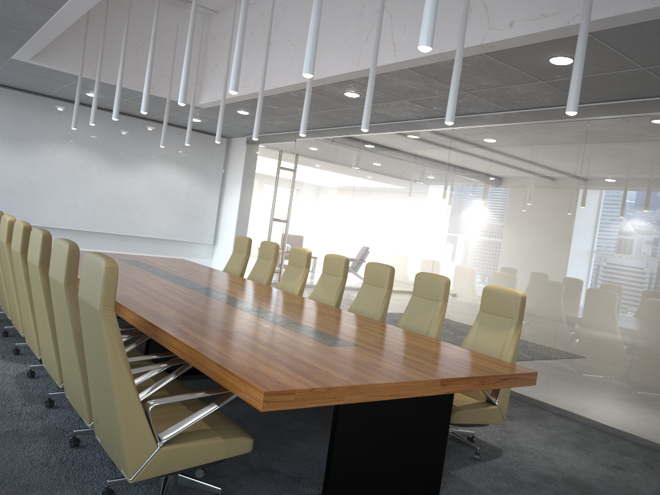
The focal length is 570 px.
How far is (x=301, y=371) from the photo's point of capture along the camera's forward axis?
3.20 meters

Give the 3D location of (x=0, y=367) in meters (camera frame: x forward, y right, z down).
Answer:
(5.33, -3.07, 1.12)

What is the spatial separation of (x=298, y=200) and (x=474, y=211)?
13.9 feet

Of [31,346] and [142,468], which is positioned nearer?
[142,468]

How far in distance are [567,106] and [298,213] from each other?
7646 mm

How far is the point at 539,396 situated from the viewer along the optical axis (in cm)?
662

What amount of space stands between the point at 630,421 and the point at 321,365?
405 cm

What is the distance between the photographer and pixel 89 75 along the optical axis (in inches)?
340

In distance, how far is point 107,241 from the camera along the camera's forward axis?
12185 millimetres

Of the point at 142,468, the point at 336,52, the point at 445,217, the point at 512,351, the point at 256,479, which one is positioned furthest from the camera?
the point at 445,217

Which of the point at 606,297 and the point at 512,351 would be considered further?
the point at 606,297

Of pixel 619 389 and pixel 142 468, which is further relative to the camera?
pixel 619 389

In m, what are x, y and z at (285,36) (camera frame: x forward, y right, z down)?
(7.66, -0.60, -2.83)

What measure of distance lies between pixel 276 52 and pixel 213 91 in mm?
1914

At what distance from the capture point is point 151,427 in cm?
300

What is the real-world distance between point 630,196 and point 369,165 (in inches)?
168

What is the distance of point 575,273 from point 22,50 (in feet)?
24.8

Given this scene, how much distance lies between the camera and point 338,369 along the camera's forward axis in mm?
3363

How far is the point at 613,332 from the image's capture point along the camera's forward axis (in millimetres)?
6013

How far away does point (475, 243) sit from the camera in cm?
753

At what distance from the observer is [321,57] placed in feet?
22.8

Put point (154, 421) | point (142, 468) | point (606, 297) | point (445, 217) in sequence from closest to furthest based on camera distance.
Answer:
point (142, 468) → point (154, 421) → point (606, 297) → point (445, 217)

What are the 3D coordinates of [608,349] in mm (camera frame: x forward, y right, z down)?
(6046, 2942, 1074)
